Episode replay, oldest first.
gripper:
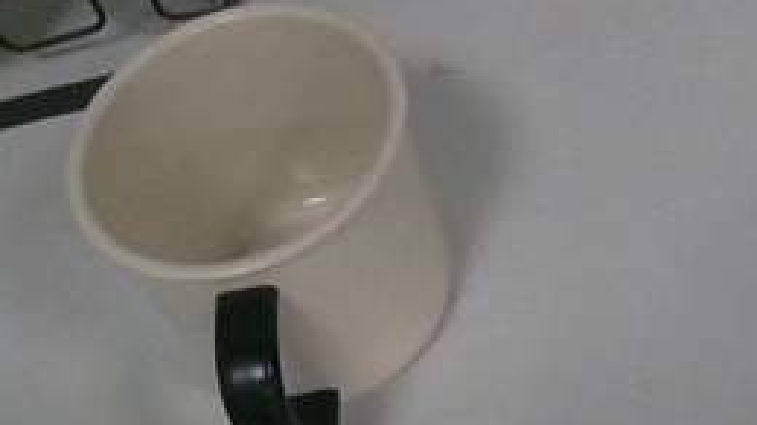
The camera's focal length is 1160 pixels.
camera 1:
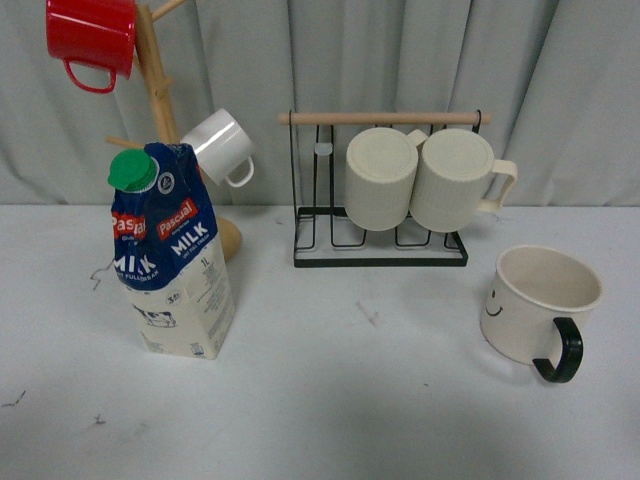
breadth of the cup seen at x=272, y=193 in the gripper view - 7.5 cm
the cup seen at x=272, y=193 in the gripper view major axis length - 11.8 cm
